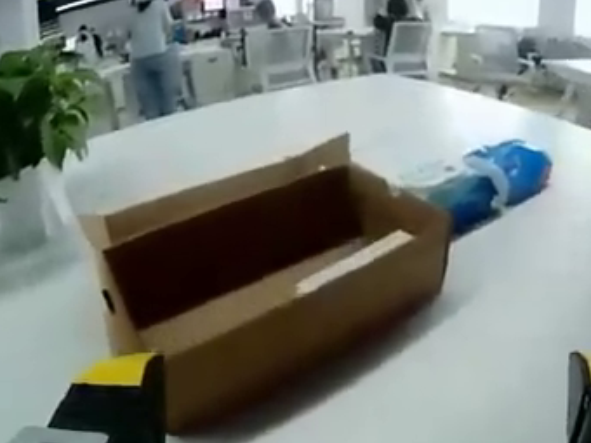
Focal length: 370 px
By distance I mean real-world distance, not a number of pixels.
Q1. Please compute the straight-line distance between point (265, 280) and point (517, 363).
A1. 26.5 centimeters.

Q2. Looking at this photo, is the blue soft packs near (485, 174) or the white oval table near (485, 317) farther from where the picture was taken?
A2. The blue soft packs.

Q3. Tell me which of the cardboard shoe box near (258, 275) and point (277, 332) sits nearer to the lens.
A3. Point (277, 332).

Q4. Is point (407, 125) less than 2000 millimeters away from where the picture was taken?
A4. Yes.

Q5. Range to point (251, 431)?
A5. 25.0 centimeters.

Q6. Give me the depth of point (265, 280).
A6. 39.6 centimeters.

